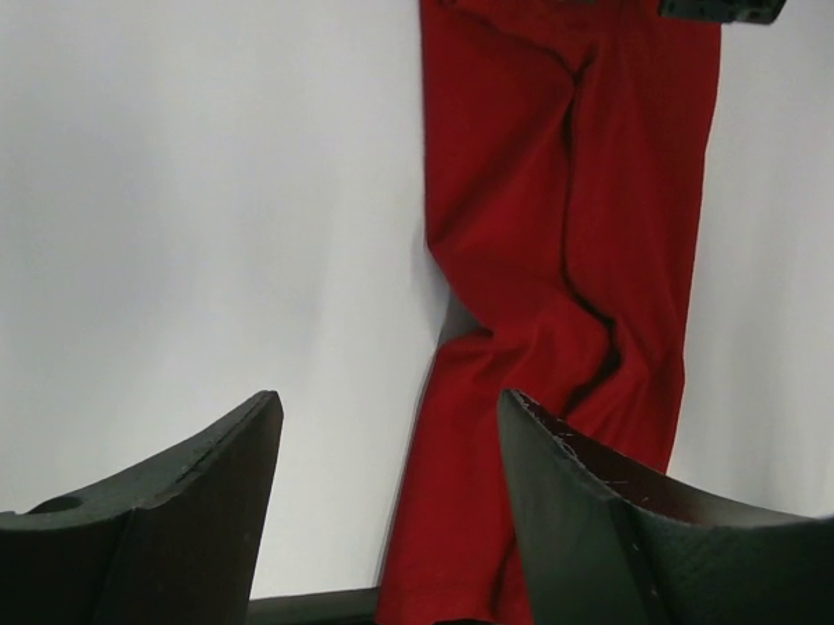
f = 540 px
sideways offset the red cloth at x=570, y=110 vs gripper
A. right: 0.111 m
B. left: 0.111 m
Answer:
A.
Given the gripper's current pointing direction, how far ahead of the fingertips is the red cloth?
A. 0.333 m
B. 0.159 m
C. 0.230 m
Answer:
C.
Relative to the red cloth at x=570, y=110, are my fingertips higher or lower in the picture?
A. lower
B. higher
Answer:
A.
